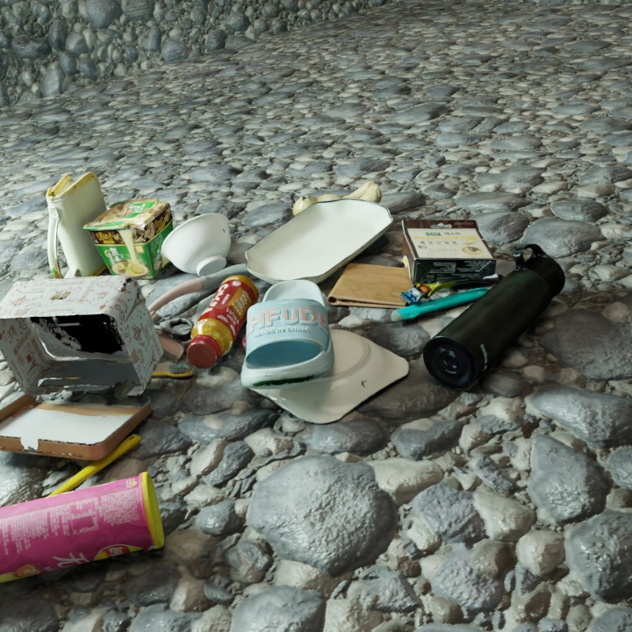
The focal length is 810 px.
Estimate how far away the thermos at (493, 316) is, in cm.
96.9
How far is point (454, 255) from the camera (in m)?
1.12
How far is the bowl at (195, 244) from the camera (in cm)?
127.2
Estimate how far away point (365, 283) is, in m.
1.14
